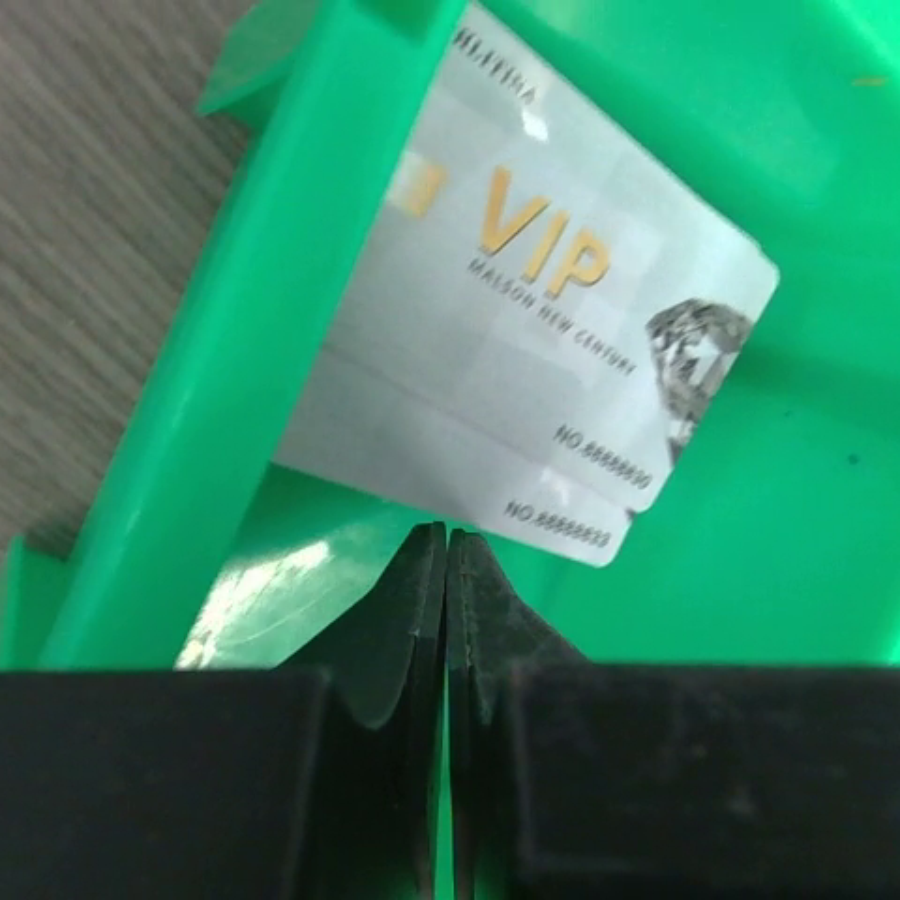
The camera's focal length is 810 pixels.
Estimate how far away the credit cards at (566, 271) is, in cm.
13.4
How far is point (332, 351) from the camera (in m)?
0.123
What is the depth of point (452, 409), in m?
0.134
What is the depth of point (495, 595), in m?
0.111
